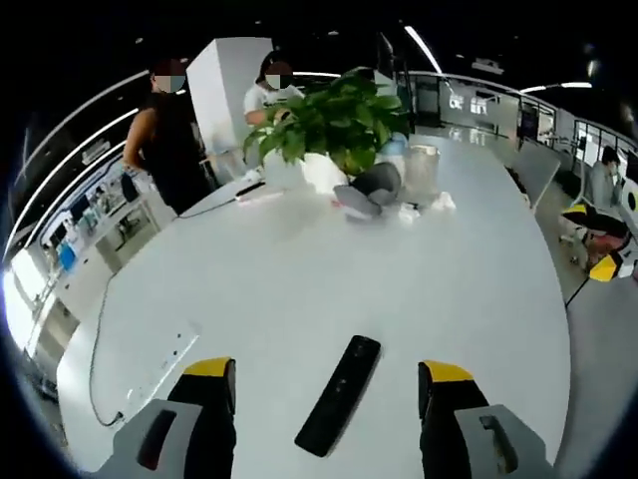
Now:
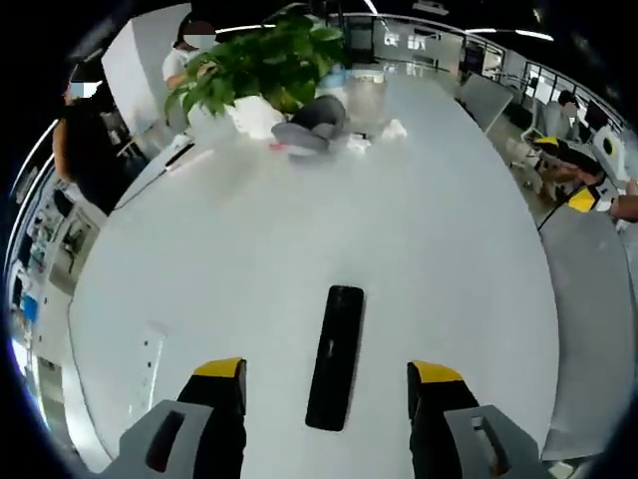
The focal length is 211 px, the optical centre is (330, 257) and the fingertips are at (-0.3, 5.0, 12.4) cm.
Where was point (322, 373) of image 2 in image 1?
[325, 403]
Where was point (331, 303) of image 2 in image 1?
[350, 349]
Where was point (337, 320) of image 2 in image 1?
[352, 364]
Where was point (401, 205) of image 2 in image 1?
[435, 275]
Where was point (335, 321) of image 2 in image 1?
[350, 365]
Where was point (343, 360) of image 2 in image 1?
[347, 397]
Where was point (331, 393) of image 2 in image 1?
[327, 422]
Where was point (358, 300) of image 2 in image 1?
[374, 351]
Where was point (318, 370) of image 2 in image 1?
[322, 400]
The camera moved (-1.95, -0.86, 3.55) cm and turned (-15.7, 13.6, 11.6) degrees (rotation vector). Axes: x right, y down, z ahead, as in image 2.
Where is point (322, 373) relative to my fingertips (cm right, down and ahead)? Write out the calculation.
Same point in image 1: (325, 403)
Lens distortion: too large to triangulate
Estimated depth ≈ 17.9 cm
Right of the camera ≈ -0.7 cm
Down from the camera ≈ 11.0 cm
Offset = (right, down, depth) − fingertips = (-0.7, 11.0, 17.9) − (-0.3, 5.0, 12.4) = (-0.4, 6.0, 5.5) cm
If I closed now, would that point be between the fingertips? no
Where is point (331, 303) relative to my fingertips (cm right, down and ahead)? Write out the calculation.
Same point in image 1: (350, 349)
Lens distortion: too large to triangulate
Estimated depth ≈ 21.3 cm
Right of the camera ≈ 0.1 cm
Down from the camera ≈ 4.8 cm
Offset = (right, down, depth) − fingertips = (0.1, 4.8, 21.3) − (-0.3, 5.0, 12.4) = (0.4, -0.2, 8.9) cm
If I closed now, would that point be between the fingertips? no
